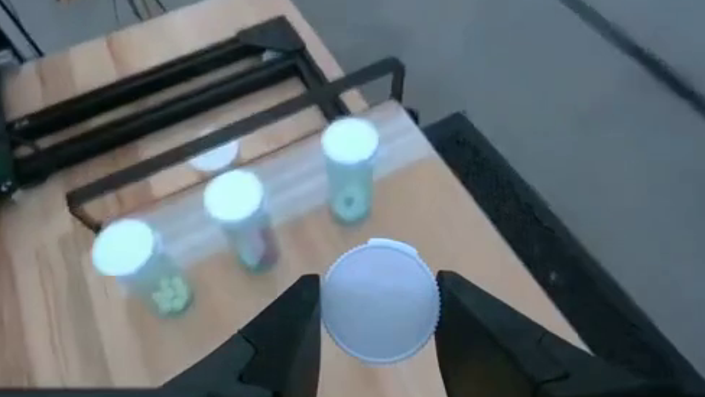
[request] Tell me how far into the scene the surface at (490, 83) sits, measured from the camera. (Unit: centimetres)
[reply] Maybe 163.0 cm.
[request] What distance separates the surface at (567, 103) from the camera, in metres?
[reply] I'd say 1.579 m.
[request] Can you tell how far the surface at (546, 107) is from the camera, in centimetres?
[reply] Approximately 156.9 cm.
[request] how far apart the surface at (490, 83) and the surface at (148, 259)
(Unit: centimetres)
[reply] Looks like 160.3 cm.
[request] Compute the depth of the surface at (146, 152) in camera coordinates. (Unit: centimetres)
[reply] I'd say 46.6 cm.
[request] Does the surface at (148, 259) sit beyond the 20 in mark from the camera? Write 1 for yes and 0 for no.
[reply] 0
